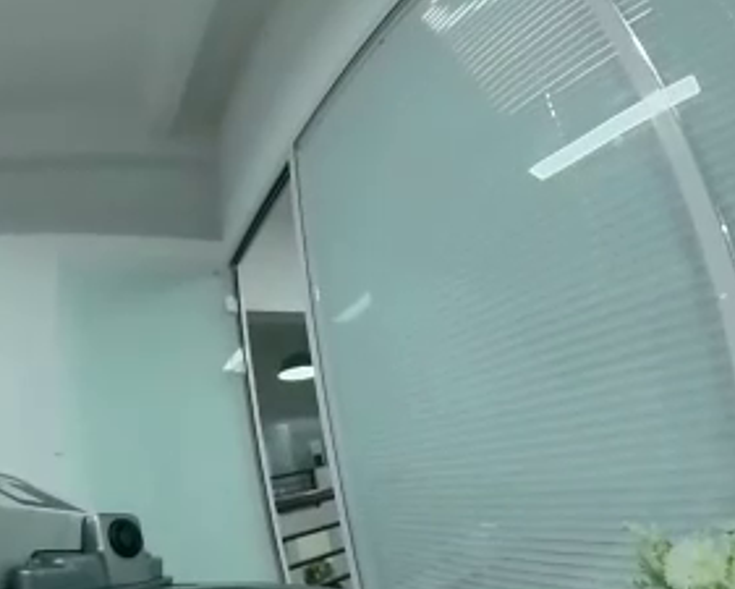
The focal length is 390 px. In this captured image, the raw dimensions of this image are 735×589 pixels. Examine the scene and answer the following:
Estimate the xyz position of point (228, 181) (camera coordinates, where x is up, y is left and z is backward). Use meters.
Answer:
(0.656, 0.787, -2.321)

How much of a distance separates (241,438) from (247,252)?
3.200 ft

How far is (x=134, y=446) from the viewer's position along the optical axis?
1.686 metres

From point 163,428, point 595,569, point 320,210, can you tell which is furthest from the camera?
point 163,428

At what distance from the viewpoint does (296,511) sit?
6.877 feet

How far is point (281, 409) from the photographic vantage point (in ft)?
6.862

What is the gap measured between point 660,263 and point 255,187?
1759 mm

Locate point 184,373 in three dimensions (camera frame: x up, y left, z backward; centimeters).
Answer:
(-35.8, 93.1, -193.6)

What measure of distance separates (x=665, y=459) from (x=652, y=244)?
1.028ft

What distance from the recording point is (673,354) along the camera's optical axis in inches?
17.67

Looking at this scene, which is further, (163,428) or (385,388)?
(163,428)

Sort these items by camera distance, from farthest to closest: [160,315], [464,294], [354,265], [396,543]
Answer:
[160,315] → [354,265] → [396,543] → [464,294]

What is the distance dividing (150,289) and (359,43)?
1.537 meters

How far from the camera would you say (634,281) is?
51.5cm

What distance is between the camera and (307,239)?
1.420 m

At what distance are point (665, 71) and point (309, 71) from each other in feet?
4.299

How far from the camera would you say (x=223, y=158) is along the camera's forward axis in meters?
2.468

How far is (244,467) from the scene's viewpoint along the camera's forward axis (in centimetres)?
186.4

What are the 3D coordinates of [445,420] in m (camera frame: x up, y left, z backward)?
(-0.265, -0.166, -0.806)

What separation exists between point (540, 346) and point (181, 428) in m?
1.782

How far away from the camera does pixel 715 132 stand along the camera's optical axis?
43.6 centimetres

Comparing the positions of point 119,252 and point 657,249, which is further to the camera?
point 119,252

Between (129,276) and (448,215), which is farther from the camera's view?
(129,276)
